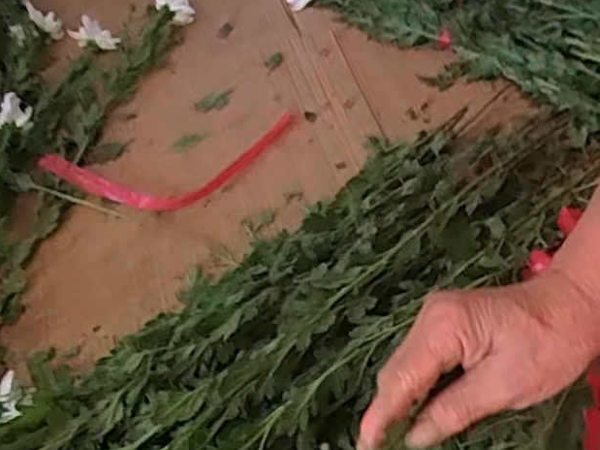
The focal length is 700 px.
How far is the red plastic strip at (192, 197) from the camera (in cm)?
76.2
